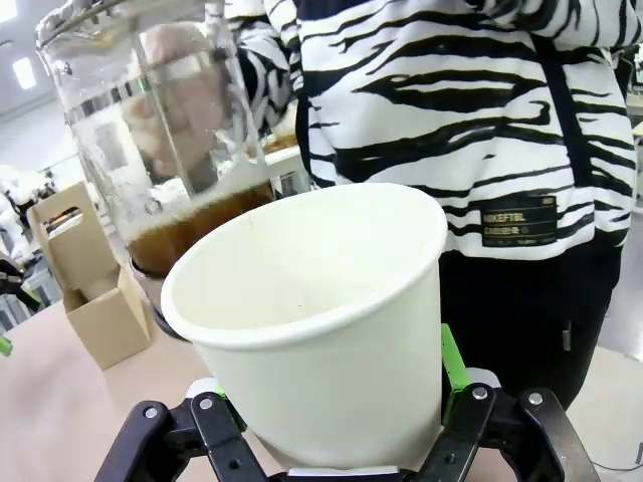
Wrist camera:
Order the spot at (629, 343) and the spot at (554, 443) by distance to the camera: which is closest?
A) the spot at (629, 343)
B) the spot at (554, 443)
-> B
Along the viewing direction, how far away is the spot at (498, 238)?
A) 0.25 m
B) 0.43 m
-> A
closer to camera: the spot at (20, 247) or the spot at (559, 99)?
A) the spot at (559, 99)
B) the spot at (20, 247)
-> A
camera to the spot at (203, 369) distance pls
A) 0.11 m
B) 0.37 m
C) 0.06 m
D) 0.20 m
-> B
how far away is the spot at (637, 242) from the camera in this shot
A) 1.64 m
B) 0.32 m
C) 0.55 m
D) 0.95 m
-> A
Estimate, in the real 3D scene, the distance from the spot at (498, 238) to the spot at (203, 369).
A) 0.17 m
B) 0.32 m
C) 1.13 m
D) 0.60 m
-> B
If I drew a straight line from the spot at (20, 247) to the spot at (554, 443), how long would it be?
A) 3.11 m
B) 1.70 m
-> A
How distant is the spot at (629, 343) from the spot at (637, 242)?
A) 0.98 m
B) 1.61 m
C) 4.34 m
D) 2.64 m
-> A
